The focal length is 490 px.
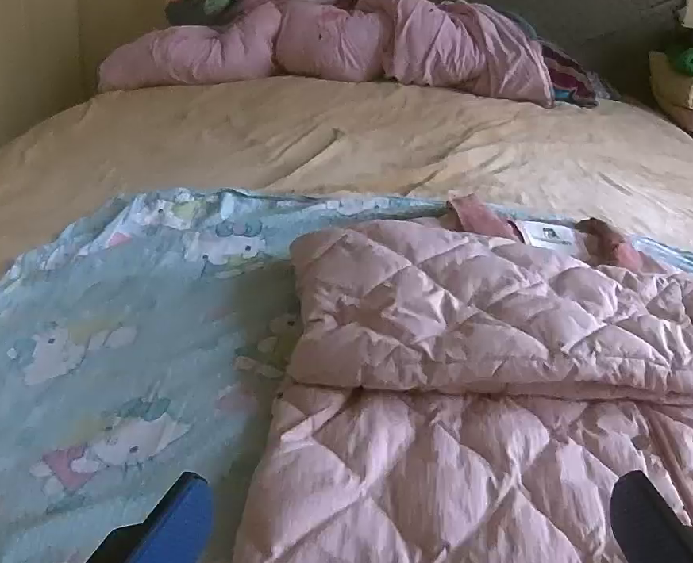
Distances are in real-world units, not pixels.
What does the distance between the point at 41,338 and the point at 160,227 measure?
218 millimetres

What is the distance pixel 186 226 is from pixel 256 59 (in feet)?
3.159

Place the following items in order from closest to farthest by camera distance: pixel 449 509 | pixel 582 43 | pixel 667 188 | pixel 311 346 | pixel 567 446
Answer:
pixel 449 509, pixel 567 446, pixel 311 346, pixel 667 188, pixel 582 43

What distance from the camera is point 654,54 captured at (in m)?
1.601

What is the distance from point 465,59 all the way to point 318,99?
1.457ft

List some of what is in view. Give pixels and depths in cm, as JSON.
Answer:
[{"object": "cream bedspread", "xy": [331, 142], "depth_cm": 88.1}, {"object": "light blue cartoon-print sheet", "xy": [13, 380], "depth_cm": 36.1}, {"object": "pink quilted coat", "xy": [490, 475], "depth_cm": 27.5}, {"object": "crumpled pink quilt", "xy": [331, 39], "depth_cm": 128.9}]

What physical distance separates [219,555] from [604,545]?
232mm

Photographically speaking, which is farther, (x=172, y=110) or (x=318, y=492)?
(x=172, y=110)

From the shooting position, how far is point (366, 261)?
41.0 centimetres

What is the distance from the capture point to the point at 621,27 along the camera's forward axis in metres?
1.615

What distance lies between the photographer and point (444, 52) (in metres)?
1.245

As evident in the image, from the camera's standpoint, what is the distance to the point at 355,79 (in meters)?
1.339

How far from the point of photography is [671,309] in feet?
1.237

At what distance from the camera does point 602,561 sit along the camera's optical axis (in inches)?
8.60

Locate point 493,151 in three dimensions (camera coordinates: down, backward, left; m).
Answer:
(-0.253, -0.874, -0.270)

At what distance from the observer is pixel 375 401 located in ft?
1.087

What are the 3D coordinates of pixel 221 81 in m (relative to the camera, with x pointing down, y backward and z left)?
(-0.594, -1.329, 0.377)

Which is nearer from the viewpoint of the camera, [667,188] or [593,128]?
[667,188]
